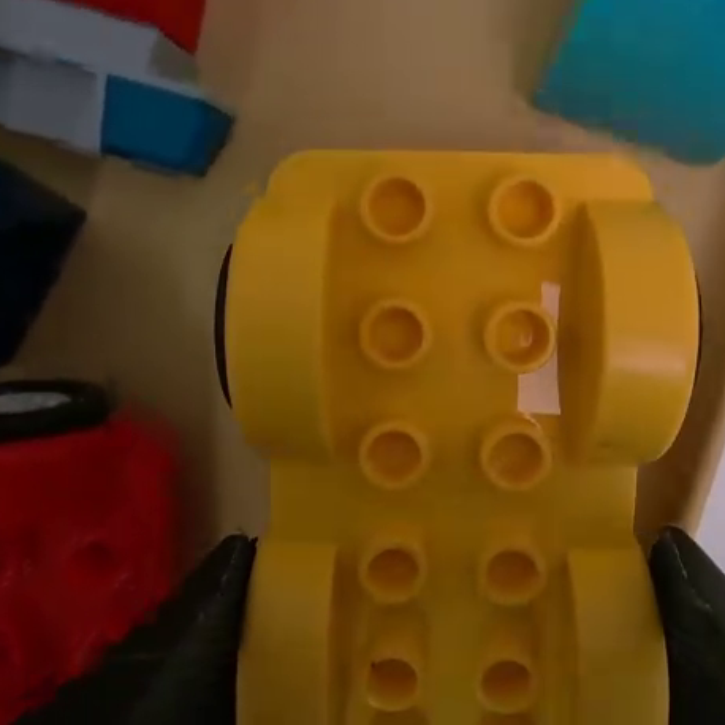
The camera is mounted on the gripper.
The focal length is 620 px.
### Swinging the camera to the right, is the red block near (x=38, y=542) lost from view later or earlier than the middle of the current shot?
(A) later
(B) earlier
B

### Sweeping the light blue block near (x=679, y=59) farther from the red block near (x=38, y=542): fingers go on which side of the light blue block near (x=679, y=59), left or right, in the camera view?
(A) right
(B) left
B

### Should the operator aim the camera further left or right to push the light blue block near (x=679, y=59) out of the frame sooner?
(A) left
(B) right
A

